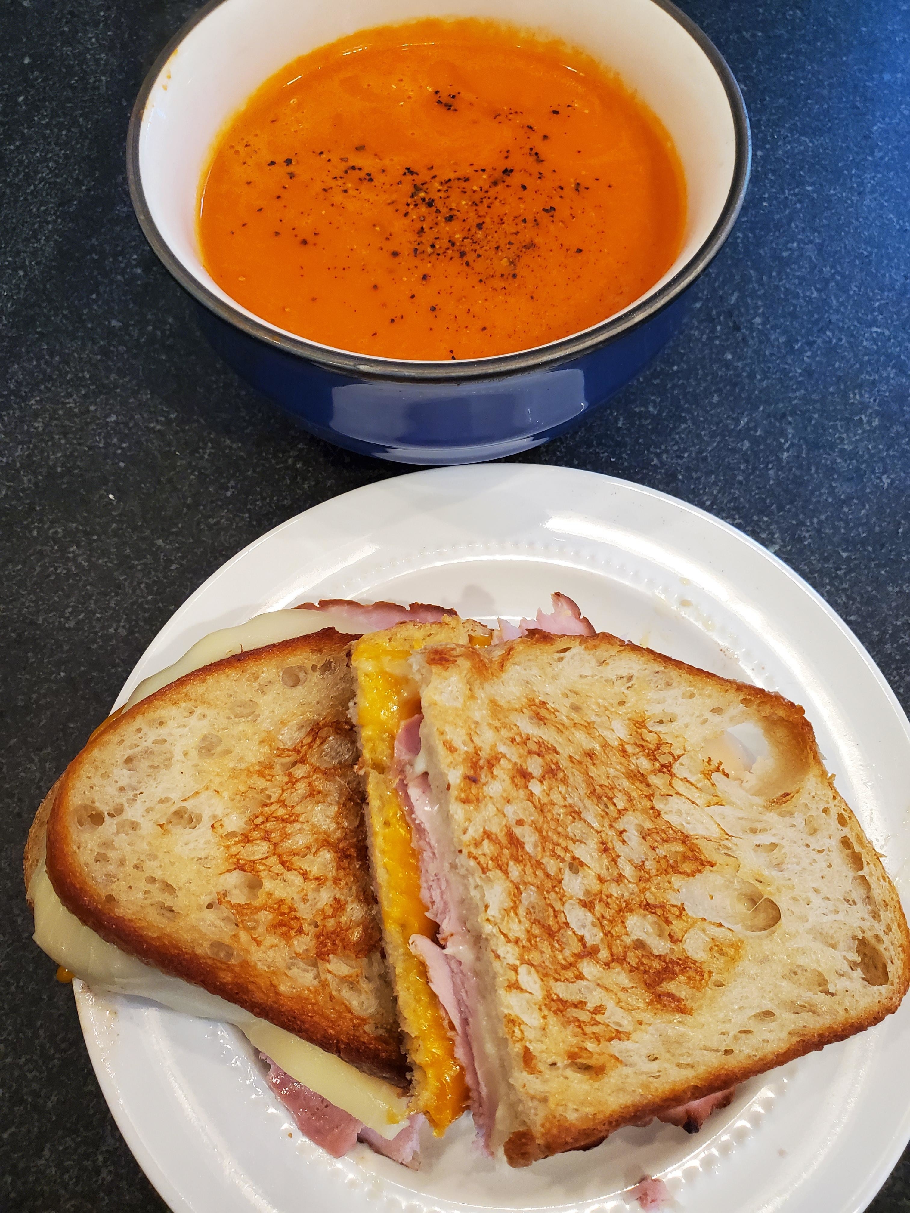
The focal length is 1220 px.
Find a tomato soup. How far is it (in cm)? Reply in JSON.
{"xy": [439, 194], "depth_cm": 29.4}
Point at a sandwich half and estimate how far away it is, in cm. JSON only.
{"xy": [238, 864], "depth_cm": 29.8}
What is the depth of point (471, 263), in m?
0.285
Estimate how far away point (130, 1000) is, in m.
0.297
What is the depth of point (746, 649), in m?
0.329
